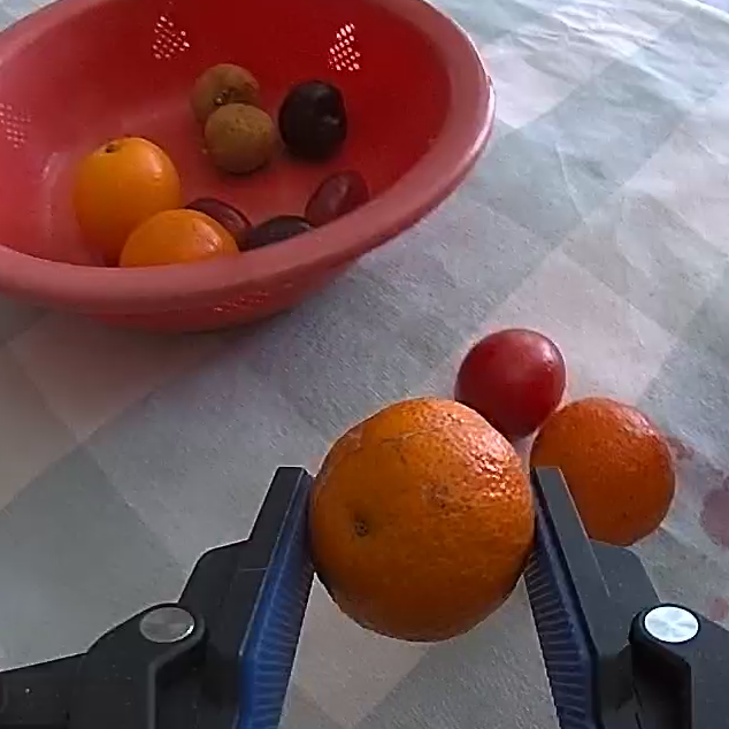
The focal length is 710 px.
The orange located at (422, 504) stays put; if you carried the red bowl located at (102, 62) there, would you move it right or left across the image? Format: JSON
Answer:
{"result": "right"}
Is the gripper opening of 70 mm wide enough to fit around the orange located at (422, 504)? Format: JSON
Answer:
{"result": true}
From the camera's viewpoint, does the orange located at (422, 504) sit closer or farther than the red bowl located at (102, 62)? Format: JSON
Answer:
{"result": "closer"}
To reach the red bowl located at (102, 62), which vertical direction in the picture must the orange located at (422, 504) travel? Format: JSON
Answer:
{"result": "up"}
